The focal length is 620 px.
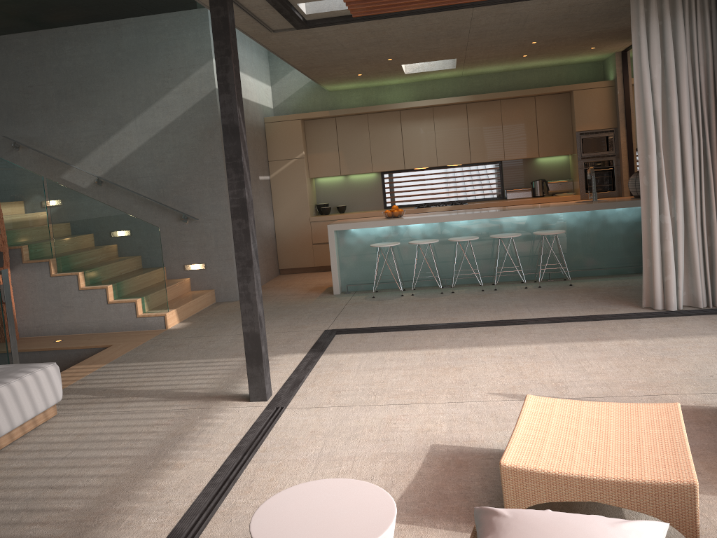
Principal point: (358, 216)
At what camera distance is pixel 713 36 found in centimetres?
546

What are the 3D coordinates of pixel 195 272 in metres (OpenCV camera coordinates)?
(-2.16, 0.73, 8.17)

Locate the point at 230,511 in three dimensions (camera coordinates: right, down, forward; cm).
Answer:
(-58, 135, 283)

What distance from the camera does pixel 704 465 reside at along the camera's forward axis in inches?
113

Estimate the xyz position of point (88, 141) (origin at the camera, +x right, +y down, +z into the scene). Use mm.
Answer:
(-3595, -1010, 8240)

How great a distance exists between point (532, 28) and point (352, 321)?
150 inches

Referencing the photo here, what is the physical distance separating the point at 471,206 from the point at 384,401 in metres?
5.95

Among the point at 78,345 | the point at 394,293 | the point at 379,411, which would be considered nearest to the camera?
the point at 379,411

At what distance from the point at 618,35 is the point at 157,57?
5.88 meters

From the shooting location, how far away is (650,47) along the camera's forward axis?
18.2ft

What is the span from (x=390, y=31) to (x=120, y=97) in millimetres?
3855

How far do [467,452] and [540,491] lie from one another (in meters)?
0.84

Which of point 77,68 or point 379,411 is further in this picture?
point 77,68

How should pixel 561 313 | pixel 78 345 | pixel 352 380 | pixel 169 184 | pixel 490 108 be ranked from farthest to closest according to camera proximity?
pixel 490 108 > pixel 169 184 > pixel 78 345 > pixel 561 313 > pixel 352 380

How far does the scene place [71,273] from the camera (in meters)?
6.86

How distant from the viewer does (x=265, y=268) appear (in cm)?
942

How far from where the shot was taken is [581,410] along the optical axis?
2.94 meters

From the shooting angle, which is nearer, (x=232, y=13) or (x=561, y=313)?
(x=232, y=13)

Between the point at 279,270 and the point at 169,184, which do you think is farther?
the point at 279,270

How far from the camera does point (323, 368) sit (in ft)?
16.0

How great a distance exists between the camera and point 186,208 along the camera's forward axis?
811 centimetres

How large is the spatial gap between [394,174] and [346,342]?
208 inches

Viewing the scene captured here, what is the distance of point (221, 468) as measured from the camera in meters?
3.23
